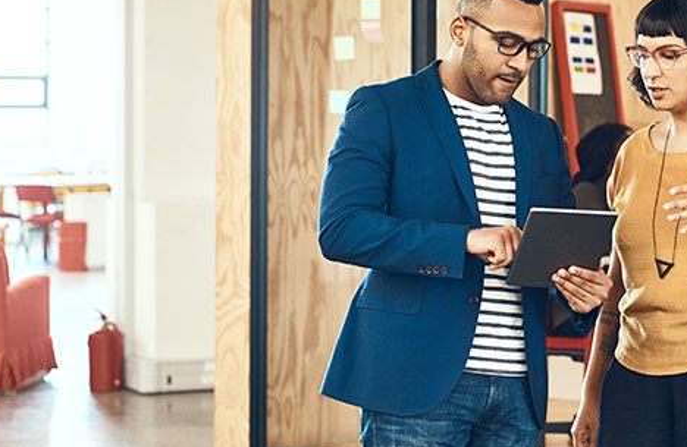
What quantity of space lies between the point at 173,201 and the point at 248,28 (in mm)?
2645

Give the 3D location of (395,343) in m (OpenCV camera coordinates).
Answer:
(0.10, 0.22, 2.89)

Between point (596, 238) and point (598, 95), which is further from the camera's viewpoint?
point (598, 95)

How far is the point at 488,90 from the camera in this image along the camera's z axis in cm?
288

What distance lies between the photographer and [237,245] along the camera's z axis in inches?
226

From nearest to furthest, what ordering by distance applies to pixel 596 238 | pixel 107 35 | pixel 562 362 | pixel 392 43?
pixel 596 238 → pixel 392 43 → pixel 562 362 → pixel 107 35

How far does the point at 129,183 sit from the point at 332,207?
18.2ft

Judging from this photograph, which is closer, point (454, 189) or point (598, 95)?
point (454, 189)

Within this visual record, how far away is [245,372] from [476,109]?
2.93 m

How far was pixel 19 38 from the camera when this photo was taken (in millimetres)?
22116

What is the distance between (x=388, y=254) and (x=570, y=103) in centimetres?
516

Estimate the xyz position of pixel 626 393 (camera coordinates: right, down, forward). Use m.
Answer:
(0.53, 0.32, 2.89)

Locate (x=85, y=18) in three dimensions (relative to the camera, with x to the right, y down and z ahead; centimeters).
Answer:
(-356, -284, 2158)

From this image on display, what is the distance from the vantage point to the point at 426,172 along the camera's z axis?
2904 mm

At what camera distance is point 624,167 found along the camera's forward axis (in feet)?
9.82

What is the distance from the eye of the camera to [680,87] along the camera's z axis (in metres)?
2.85

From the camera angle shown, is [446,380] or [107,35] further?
[107,35]

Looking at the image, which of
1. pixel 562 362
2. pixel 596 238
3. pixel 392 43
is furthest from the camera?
pixel 562 362

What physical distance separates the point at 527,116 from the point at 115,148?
5.68m

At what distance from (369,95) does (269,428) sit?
299 centimetres

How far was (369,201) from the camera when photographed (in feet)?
9.45

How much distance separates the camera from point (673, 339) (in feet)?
9.30

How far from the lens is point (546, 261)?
274 centimetres
